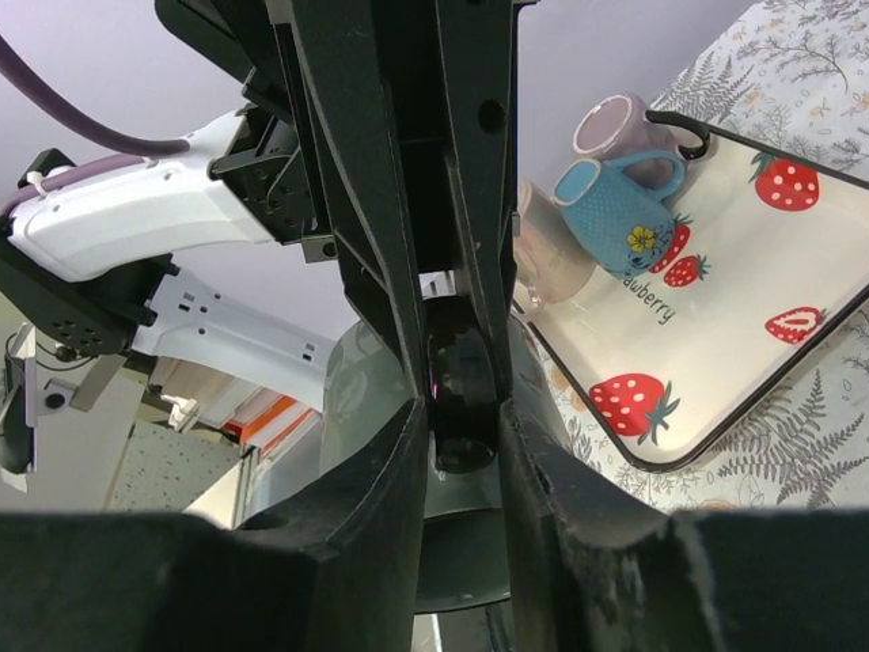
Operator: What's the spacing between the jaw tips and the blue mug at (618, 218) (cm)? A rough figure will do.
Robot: 41 cm
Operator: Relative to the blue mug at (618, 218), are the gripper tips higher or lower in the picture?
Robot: lower
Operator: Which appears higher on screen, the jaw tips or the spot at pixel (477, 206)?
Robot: the spot at pixel (477, 206)
